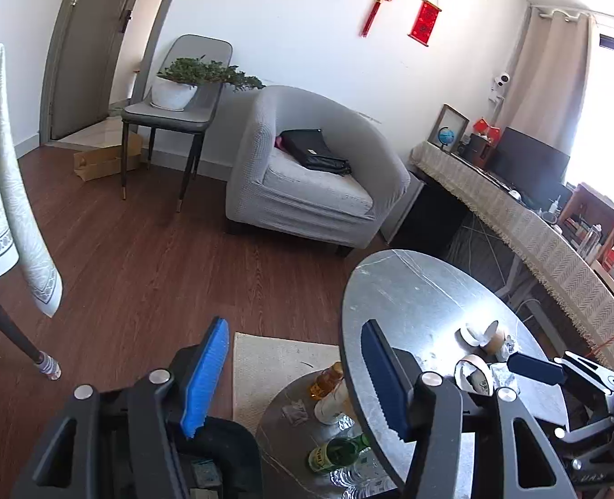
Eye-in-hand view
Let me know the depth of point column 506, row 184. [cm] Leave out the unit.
139.2

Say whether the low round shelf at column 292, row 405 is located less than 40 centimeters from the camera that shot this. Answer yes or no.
No

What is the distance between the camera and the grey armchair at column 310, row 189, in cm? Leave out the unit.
106.9

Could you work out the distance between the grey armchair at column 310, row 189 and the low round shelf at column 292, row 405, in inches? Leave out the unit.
30.8

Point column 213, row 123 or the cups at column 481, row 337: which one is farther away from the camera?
point column 213, row 123

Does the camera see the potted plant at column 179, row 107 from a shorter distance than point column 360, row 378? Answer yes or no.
No

